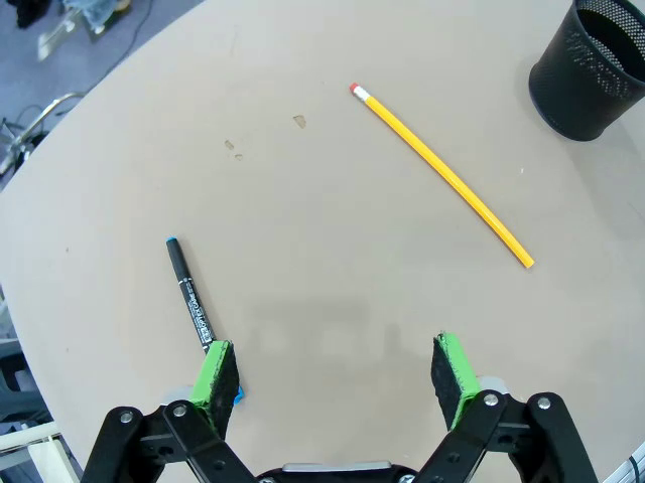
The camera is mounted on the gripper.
> hey which is further back, the point at (144, 41) or the point at (302, 195)
Tell me briefly.
The point at (144, 41), by depth.
> Depth of the point at (227, 109) from the viewer? Answer in a sentence.
The depth is 0.276 m.
> How far is the point at (27, 166) located from the point at (302, 195)? Tell me briefly.
Best guess: 0.326 m.
